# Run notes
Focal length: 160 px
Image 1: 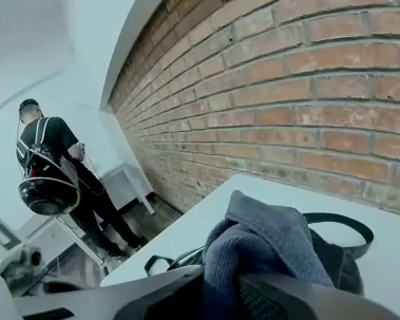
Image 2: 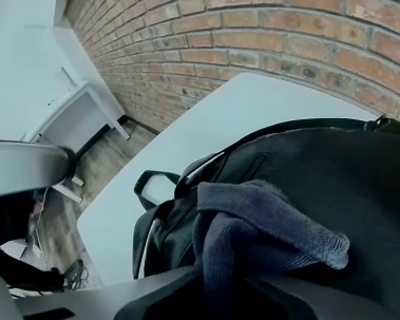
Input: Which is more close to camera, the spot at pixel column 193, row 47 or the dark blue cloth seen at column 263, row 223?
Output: dark blue cloth seen at column 263, row 223
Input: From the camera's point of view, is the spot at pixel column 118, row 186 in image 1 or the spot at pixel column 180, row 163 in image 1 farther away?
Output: spot at pixel column 118, row 186 in image 1
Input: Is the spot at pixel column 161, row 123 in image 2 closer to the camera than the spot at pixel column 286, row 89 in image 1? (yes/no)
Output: No.
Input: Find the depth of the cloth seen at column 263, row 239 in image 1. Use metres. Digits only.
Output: 0.084
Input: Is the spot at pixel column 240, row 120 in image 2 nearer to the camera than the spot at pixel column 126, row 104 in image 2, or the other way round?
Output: spot at pixel column 240, row 120 in image 2
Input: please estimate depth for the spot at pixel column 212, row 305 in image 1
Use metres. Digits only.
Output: 0.072
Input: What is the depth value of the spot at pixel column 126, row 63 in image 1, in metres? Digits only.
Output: 0.975
